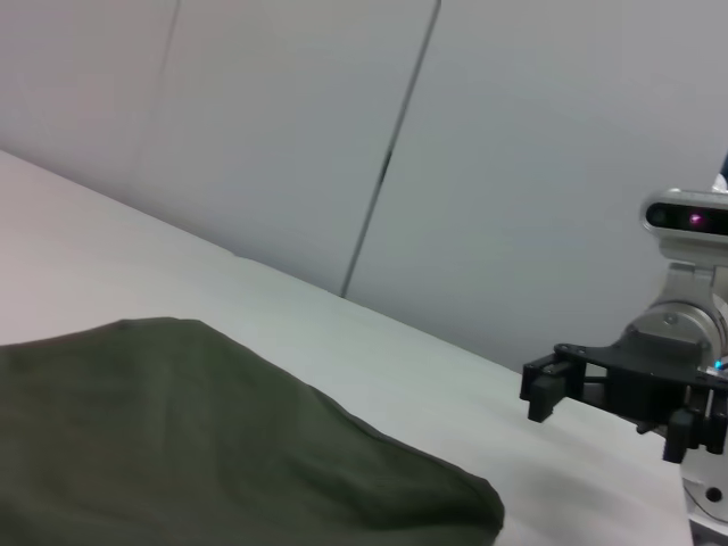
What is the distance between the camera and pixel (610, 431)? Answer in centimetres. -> 72.0 cm
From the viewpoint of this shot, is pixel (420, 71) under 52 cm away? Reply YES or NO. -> NO
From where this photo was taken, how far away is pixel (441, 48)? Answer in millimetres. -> 871 mm
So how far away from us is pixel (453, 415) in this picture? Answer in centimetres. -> 59.9 cm
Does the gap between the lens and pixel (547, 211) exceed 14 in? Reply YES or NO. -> YES
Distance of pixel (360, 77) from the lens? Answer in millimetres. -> 913 mm
